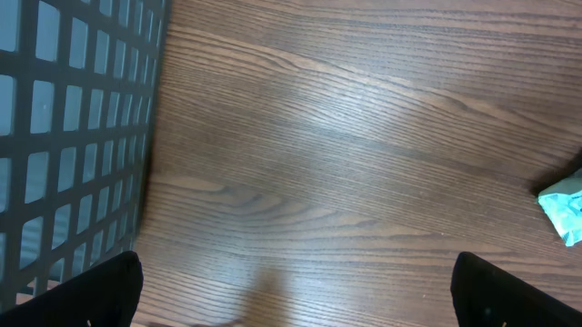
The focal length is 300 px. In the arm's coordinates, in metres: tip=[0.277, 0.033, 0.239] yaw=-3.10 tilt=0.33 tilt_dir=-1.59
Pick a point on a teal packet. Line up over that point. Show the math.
Teal packet: at (560, 196)
Where the gripper would land: (287, 166)
Gap right in the picture ≈ 0.314 m
Gap up in the picture ≈ -0.030 m
Picture right, in the arm's axes = (cos(yaw), sin(yaw)) = (cos(-3.10), sin(-3.10)) = (-0.999, -0.042)
Picture up, in the arm's axes = (-sin(yaw), cos(yaw)) = (0.042, -0.999)
Move = gap right · picture right + gap up · picture up = 0.314 · (-0.999, -0.042) + (-0.030) · (0.042, -0.999) = (-0.315, 0.017) m
Target = tip + move = (0.277, 0.033) + (-0.315, 0.017) = (-0.038, 0.050) m
Distance to move = √((-0.315)² + 0.017²) = 0.315 m
Lined up already (within 0.02 m)? 0.315 ≥ 0.02, so no
